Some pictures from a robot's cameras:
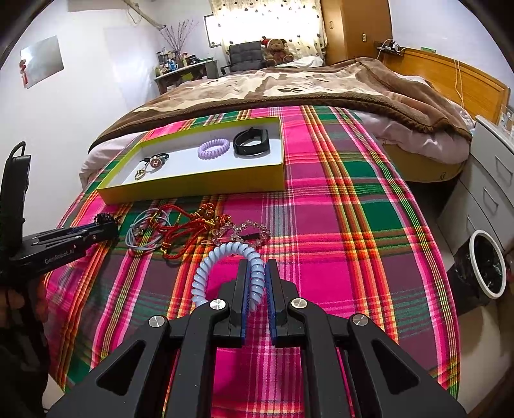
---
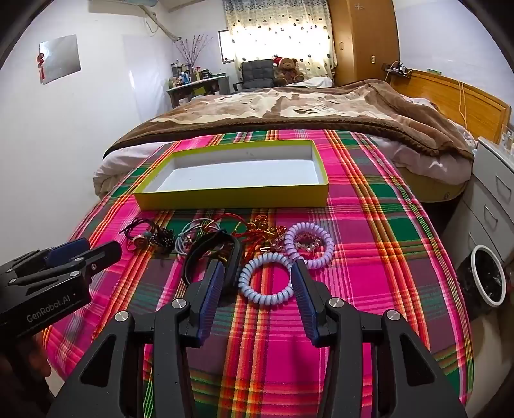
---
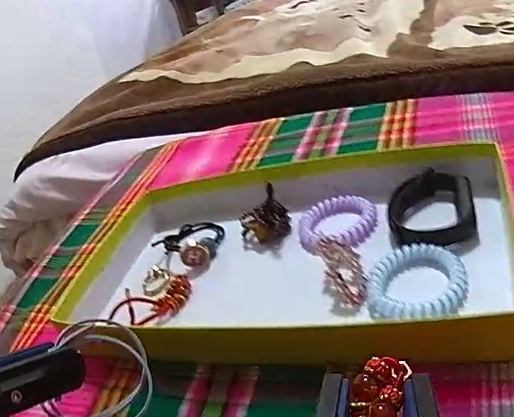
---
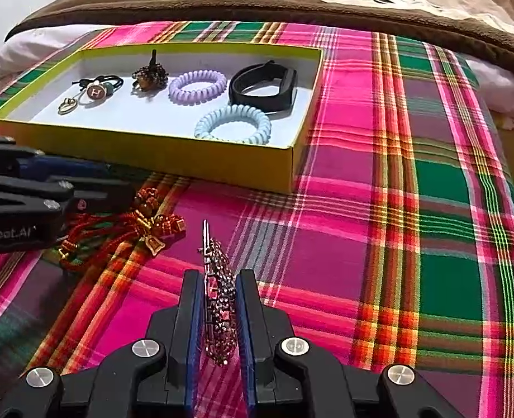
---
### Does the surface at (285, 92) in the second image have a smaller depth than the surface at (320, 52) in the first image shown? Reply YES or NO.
YES.

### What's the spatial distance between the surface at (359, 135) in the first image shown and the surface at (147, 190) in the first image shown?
Approx. 33.1 cm.

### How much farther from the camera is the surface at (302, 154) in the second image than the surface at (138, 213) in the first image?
11.2 cm.

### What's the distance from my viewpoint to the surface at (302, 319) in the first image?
Approx. 6.7 cm.

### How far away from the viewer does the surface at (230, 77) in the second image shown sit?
Approx. 223.8 cm.

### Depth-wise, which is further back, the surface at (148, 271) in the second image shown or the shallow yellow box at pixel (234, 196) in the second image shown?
The shallow yellow box at pixel (234, 196) in the second image shown.

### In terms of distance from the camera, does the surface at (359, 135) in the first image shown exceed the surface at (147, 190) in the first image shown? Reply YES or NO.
YES.

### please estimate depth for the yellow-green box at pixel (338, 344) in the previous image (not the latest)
Approx. 20.0 cm.

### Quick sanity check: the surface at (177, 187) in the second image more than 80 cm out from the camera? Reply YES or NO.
NO.

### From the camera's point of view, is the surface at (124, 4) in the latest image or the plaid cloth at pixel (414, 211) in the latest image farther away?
The surface at (124, 4) in the latest image.

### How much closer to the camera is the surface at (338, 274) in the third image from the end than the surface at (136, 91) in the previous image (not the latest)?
75.3 cm.

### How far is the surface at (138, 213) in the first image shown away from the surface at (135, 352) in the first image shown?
Approx. 21.4 cm.

